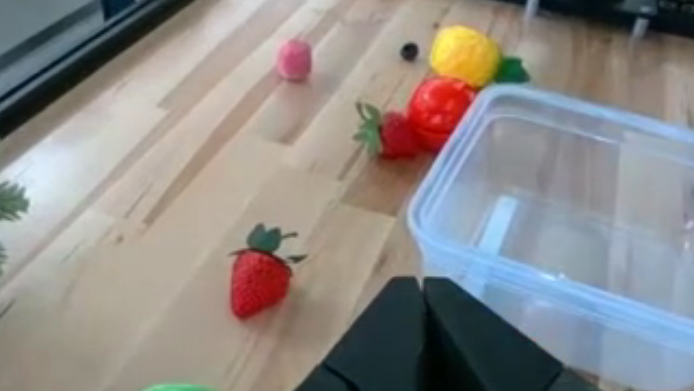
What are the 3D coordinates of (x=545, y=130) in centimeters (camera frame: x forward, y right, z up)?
(45.3, 13.0, 4.2)

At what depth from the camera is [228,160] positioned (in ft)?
1.573

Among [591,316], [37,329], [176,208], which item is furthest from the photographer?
[176,208]

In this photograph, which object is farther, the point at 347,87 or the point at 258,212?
the point at 347,87

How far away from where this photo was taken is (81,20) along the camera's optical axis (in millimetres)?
2554

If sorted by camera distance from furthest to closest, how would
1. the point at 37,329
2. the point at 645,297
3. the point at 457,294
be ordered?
the point at 645,297, the point at 37,329, the point at 457,294

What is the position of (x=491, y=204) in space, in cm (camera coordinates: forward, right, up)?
(45.6, 9.5, -0.6)

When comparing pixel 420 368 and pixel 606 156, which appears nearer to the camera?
pixel 420 368

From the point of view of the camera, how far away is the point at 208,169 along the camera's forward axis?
472 millimetres

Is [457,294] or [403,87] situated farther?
[403,87]

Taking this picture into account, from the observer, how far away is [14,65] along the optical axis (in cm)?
229.1

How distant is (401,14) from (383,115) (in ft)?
0.688

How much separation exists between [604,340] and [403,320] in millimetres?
263

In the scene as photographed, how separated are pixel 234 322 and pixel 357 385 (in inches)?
12.17

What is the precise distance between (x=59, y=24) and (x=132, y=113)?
2.265 m

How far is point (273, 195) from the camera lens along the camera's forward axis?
453mm

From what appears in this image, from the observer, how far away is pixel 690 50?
2.134 ft

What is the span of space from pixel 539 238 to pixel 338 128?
0.171m

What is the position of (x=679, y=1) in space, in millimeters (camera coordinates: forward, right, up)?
(677, 329, 192)

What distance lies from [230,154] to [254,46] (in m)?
0.163

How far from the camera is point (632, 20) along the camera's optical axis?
2.215 feet

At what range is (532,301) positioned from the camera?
32.4 centimetres

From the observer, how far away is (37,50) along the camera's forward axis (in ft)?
7.757
